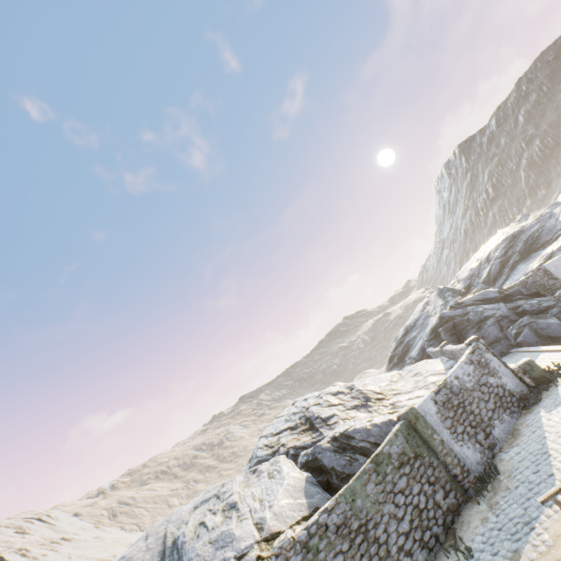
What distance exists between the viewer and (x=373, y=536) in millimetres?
8703

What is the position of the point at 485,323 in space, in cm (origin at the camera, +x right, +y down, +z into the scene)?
(1548, 322, 2122)

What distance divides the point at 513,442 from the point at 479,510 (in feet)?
10.9

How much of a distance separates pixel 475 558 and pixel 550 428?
5.43 m

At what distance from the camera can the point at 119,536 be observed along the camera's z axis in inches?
1986

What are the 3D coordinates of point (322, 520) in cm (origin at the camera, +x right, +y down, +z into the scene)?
(129, 744, 870)

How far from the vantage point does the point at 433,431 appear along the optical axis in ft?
35.4

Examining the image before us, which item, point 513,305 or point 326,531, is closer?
point 326,531

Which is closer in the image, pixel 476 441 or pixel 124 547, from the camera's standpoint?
pixel 476 441

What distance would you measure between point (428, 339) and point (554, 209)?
809 inches

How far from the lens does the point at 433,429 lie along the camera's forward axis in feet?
35.5

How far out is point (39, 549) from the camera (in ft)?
93.9

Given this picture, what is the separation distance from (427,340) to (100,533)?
67033mm

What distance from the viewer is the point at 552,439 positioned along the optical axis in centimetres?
942

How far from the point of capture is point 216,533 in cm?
1025

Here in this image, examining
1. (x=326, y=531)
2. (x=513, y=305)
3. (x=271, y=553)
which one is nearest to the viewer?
(x=326, y=531)

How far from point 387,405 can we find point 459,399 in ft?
21.5

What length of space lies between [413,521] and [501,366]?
27.5 feet

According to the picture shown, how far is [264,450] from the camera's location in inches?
702

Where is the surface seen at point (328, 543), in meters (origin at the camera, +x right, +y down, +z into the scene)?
(1.43, 7.89, 8.40)

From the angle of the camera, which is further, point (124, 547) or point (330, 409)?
point (124, 547)

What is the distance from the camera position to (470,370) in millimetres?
12906

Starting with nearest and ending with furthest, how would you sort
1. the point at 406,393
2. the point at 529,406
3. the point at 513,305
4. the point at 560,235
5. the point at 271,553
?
the point at 271,553 → the point at 529,406 → the point at 406,393 → the point at 513,305 → the point at 560,235
